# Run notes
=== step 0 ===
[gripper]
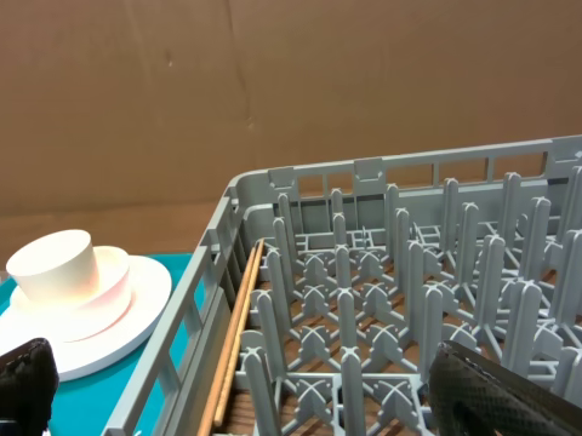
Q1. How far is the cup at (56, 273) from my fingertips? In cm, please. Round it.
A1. Approximately 31 centimetres.

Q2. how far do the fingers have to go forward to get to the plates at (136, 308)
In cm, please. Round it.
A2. Approximately 25 centimetres.

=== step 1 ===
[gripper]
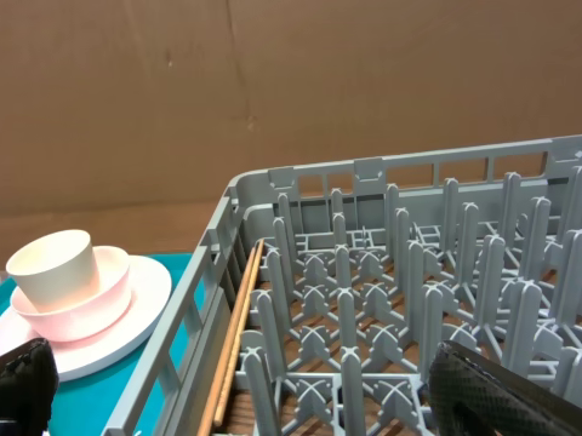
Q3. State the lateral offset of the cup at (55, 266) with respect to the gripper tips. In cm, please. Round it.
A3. Left by 17 centimetres.

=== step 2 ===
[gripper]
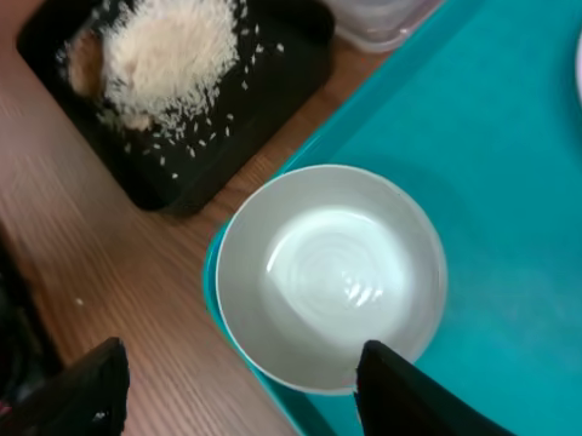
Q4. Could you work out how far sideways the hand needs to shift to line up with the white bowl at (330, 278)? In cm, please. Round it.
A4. Right by 6 centimetres.

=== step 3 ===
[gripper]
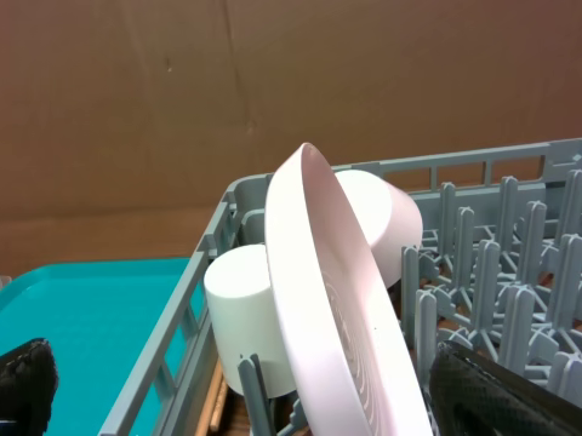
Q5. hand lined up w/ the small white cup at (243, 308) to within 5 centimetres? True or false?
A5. False.

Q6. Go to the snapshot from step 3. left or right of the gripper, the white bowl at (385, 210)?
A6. Right.

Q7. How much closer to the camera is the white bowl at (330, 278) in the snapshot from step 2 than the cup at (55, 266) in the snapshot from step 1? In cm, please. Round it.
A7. 10 centimetres.

